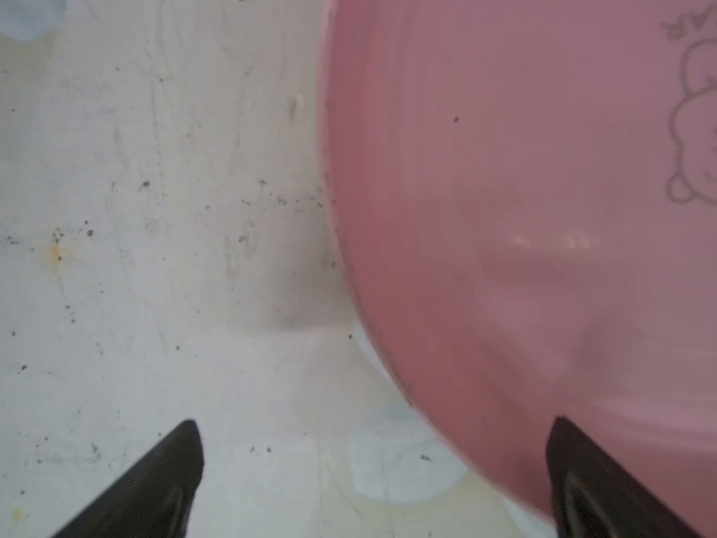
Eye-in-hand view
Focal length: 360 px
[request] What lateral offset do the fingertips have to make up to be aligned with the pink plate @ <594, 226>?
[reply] 6.4cm right, roughly.
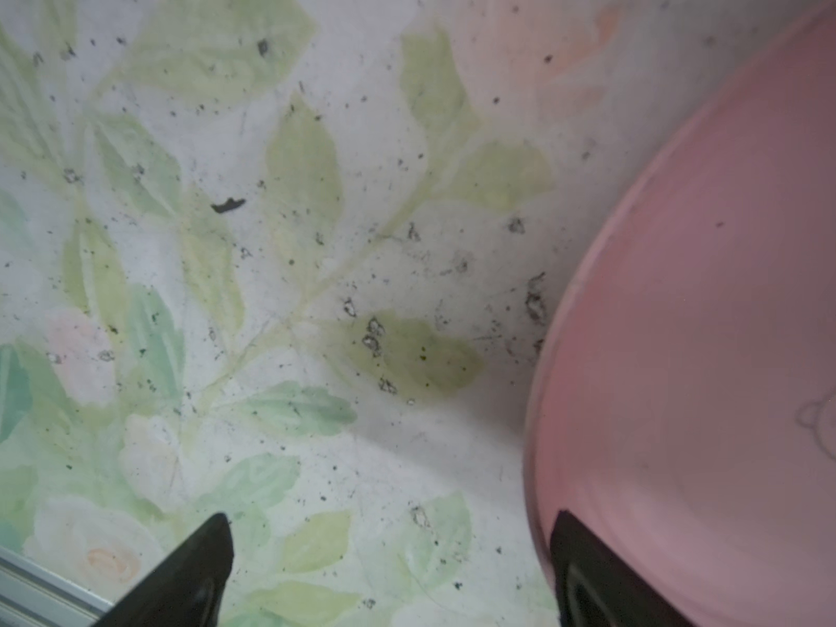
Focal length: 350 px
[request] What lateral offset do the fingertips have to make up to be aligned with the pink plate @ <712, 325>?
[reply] 8.6cm right, roughly.
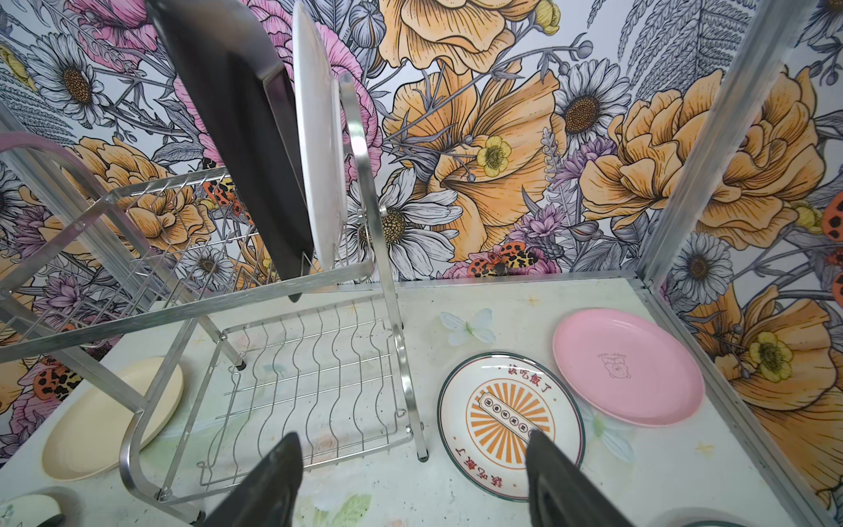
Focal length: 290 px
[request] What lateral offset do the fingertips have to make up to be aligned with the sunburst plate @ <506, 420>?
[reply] 14.1cm right, roughly.
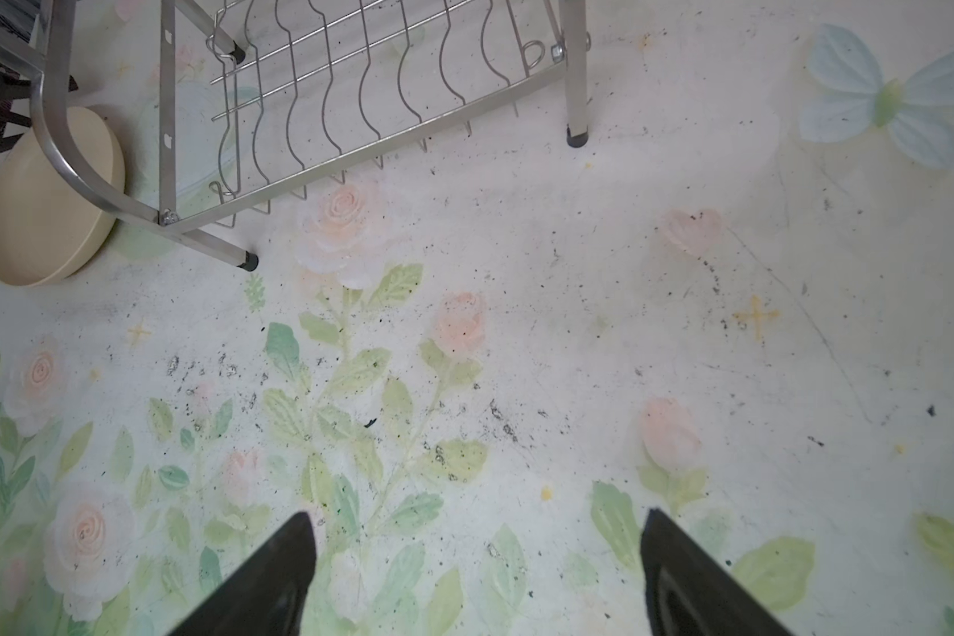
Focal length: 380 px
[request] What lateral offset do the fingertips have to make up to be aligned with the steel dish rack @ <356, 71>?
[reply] 11.2cm left, roughly.
